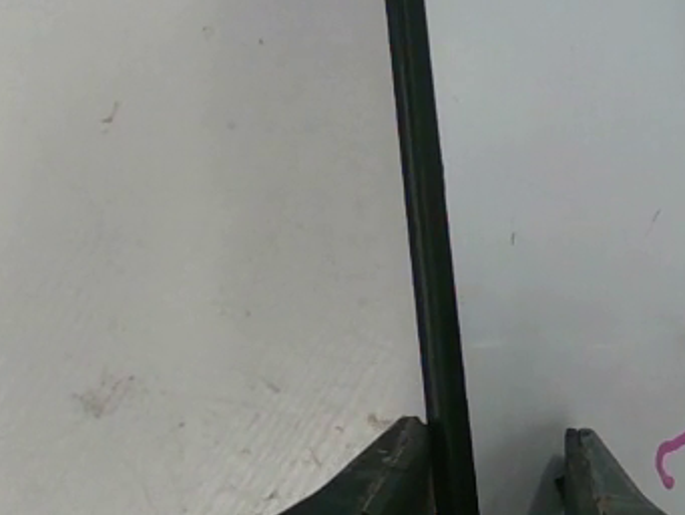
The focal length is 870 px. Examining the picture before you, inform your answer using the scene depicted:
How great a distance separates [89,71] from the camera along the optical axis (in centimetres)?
34.8

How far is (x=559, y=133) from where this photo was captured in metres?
0.16

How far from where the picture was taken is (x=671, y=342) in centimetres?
16.1

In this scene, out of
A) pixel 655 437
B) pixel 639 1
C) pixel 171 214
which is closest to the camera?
pixel 655 437

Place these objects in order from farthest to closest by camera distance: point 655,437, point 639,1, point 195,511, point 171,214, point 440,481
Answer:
point 171,214, point 195,511, point 639,1, point 655,437, point 440,481

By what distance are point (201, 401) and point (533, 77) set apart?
0.19m

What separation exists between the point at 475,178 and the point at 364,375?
175 mm

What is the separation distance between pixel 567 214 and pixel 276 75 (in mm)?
207

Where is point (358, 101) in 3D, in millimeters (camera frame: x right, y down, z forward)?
(8, -58, 342)

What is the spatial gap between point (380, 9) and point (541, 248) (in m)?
0.22

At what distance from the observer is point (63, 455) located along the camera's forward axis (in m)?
0.31

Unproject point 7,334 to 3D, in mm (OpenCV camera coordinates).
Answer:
(-111, 27, 323)

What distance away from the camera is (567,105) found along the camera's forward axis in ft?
0.54

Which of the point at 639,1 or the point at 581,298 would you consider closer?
the point at 581,298

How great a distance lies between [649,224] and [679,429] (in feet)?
0.13

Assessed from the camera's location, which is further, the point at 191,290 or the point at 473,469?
the point at 191,290

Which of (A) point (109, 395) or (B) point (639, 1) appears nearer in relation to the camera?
(B) point (639, 1)

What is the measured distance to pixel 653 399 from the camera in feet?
0.51

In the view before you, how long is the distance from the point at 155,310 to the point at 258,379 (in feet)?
0.14

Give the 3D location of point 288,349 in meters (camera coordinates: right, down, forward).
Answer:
(-0.018, 0.033, 0.318)

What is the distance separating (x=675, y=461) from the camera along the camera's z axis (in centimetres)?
15.5

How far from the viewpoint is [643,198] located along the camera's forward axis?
6.56 inches

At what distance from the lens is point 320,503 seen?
10.3 cm
